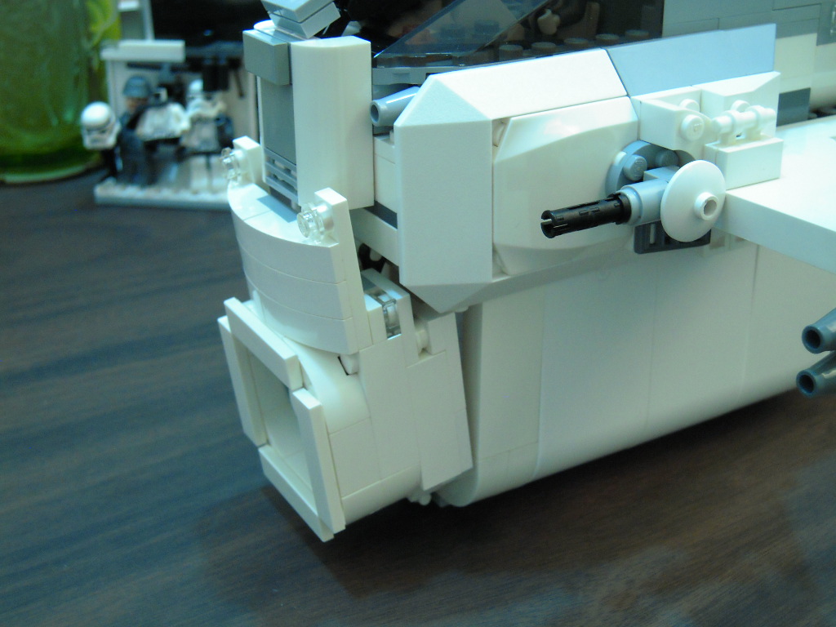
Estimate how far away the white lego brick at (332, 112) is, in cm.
23.1
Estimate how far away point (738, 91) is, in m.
0.245
